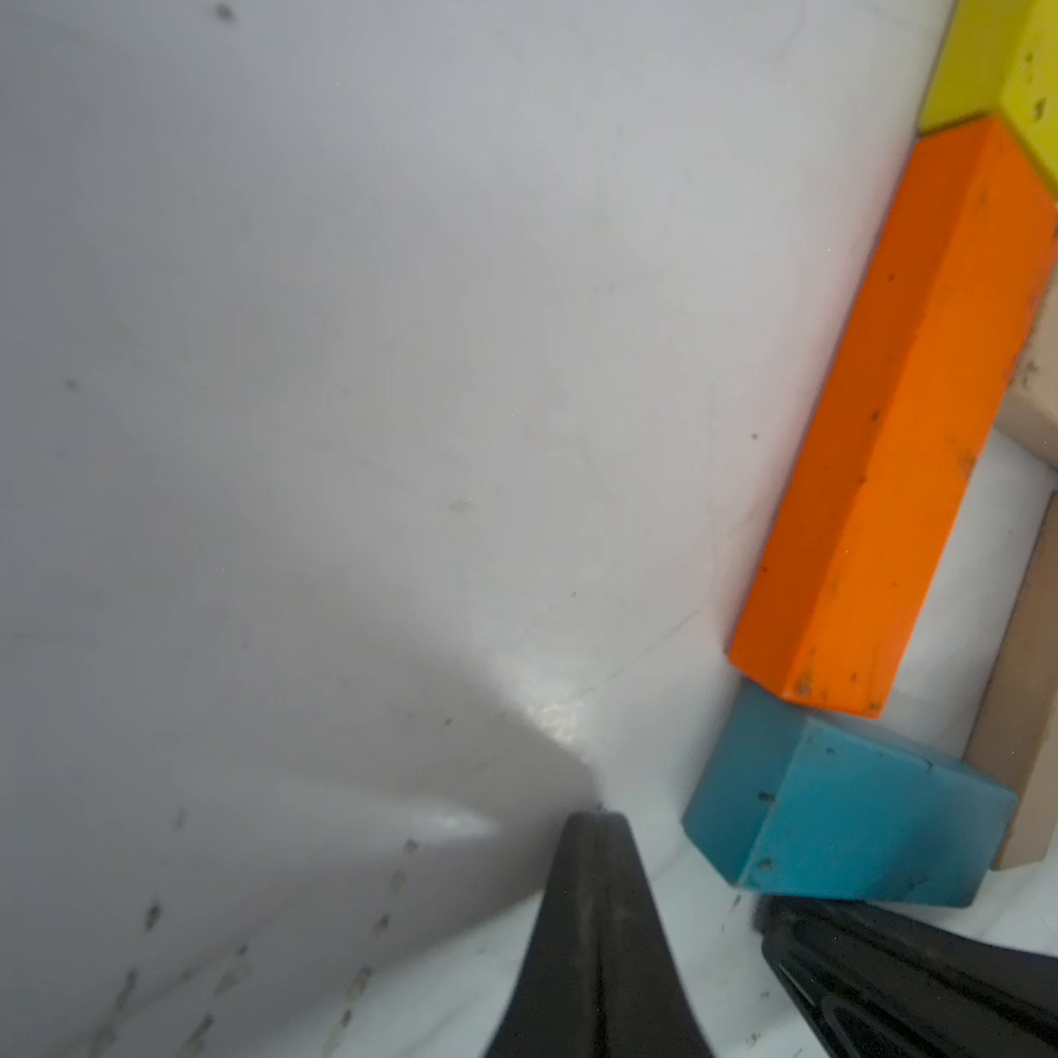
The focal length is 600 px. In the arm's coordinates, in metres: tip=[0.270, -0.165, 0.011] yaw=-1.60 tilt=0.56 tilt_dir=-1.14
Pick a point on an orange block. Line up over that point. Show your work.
Orange block: pixel (903, 430)
Going straight down, the gripper lands at: (589, 840)
Gap right in the picture ≈ 0.046 m
Gap up in the picture ≈ 0.061 m
Picture right, in the arm's axes = (cos(yaw), sin(yaw)) = (cos(-1.60), sin(-1.60)) = (-0.029, -1.000)
Picture up, in the arm's axes = (-sin(yaw), cos(yaw)) = (1.000, -0.029)
Move = gap right × picture right + gap up × picture up = 0.046 × (-0.029, -1.000) + 0.061 × (1.000, -0.029) = (0.060, -0.048) m
Target = tip + move = (0.270, -0.165) + (0.060, -0.048) = (0.330, -0.213) m
Length of the move = √(0.060² + (-0.048)²) = 0.077 m
Lined up already (within 0.02 m)? 0.077 ≥ 0.02, so no
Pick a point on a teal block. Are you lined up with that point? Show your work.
Teal block: pixel (847, 824)
Going straight down, the gripper lands at: (589, 840)
Gap right in the picture ≈ 0.044 m
Gap up in the picture ≈ -0.005 m (as if seen from straight overhead; perspective puts the point's pixel above the landing spot)
Picture right, in the arm's axes = (cos(yaw), sin(yaw)) = (cos(-1.60), sin(-1.60)) = (-0.029, -1.000)
Picture up, in the arm's axes = (-sin(yaw), cos(yaw)) = (1.000, -0.029)
Move = gap right × picture right + gap up × picture up = 0.044 × (-0.029, -1.000) + (-0.005) × (1.000, -0.029) = (-0.006, -0.044) m
Target = tip + move = (0.270, -0.165) + (-0.006, -0.044) = (0.264, -0.209) m
Length of the move = √((-0.006)² + (-0.044)²) = 0.044 m
Lined up (within 0.02 m)? 0.044 ≥ 0.02, so no
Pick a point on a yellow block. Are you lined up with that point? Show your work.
Yellow block: pixel (1032, 81)
Going straight down, the gripper lands at: (589, 840)
Gap right in the picture ≈ 0.066 m
Gap up in the picture ≈ 0.109 m
Picture right, in the arm's axes = (cos(yaw), sin(yaw)) = (cos(-1.60), sin(-1.60)) = (-0.029, -1.000)
Picture up, in the arm's axes = (-sin(yaw), cos(yaw)) = (1.000, -0.029)
Move = gap right × picture right + gap up × picture up = 0.066 × (-0.029, -1.000) + 0.109 × (1.000, -0.029) = (0.107, -0.069) m
Target = tip + move = (0.270, -0.165) + (0.107, -0.069) = (0.377, -0.234) m
Length of the move = √(0.107² + (-0.069)²) = 0.127 m
Lined up (within 0.02 m)? 0.127 ≥ 0.02, so no
